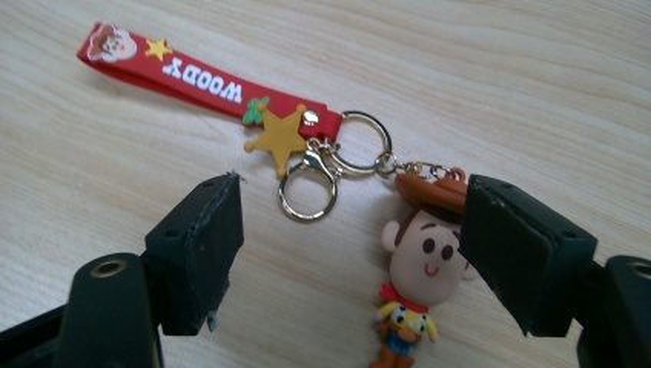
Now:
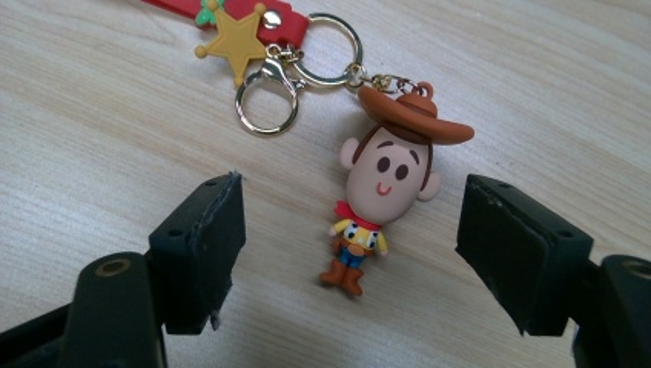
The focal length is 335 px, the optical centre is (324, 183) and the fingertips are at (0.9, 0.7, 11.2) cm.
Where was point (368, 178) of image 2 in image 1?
[414, 259]
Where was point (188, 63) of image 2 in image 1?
[234, 157]
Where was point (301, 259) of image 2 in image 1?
[347, 348]
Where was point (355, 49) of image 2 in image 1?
[384, 140]
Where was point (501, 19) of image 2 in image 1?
[508, 110]
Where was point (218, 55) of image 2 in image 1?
[264, 149]
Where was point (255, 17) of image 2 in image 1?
[297, 116]
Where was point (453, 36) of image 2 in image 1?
[469, 126]
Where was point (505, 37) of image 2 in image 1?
[515, 125]
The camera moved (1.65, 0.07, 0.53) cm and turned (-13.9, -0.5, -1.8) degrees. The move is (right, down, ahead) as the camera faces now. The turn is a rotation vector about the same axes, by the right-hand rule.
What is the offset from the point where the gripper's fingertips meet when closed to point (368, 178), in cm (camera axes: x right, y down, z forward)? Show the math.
In image 1: (414, 259)
Lens distortion: small
Without the rotation = (414, 259) rotated by (13.9, 0.5, 1.8) degrees = (414, 179)
Disparity in x = 414 - 368 = 46 px
Pixels from centre = 414 - 324 = 90 px
Depth = (focal length · move right - pixels from centre · move ahead) / disparity = (335 · 1.65 - 90 · 0.53) / 46 = (552.75 - 47.7) / 46 = 505.05 / 46 = 11.0 cm
Right of the camera = (x - centre x) · depth / focal length = (368 - 324) · 11.0 / 335 = 1.4 cm
Down from the camera = (y - centre y) · depth / focal length = (178 - 183) · 11.0 / 335 = -0.2 cm
Offset = (right, down, depth) - fingertips = (1.4, -0.2, 11.0) - (0.9, 0.7, 11.2) = (0.5, -0.9, -0.2) cm
Between the fingers? yes
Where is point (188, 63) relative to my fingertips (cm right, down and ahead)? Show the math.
In image 1: (234, 157)
Lens distortion: small
Without the rotation = (234, 157) rotated by (13.9, 0.5, 1.8) degrees = (235, 69)
Disparity in x = 235 - 188 = 47 px
Pixels from centre = 235 - 324 = -89 px
Depth = (focal length · move right - pixels from centre · move ahead) / disparity = (335 · 1.65 - (-89) · 0.53) / 47 = (552.75 - (-47.17)) / 47 = 599.92 / 47 = 12.8 cm
Right of the camera = (x - centre x) · depth / focal length = (188 - 324) · 12.8 / 335 = -5.2 cm
Down from the camera = (y - centre y) · depth / focal length = (63 - 183) · 12.8 / 335 = -4.6 cm
Offset = (right, down, depth) - fingertips = (-5.2, -4.6, 12.8) - (0.9, 0.7, 11.2) = (-6.1, -5.3, 1.6) cm
Between the fingers? no
